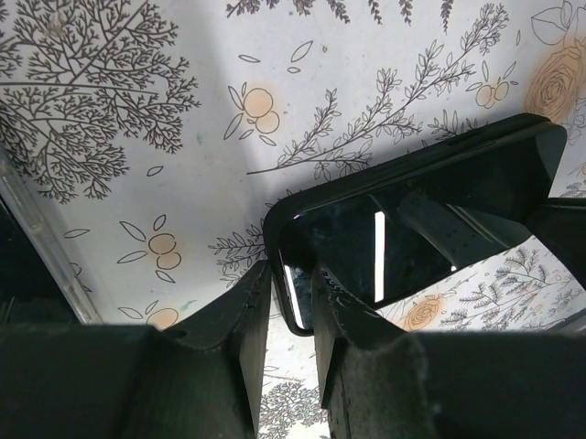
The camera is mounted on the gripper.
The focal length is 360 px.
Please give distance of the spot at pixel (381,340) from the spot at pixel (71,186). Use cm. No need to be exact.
10 cm
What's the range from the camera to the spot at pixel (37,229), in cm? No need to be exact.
10 cm
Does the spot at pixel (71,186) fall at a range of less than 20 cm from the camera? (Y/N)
Y
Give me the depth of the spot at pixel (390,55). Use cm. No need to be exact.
13 cm
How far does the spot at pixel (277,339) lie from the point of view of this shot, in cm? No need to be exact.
18 cm
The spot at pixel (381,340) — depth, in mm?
71 mm
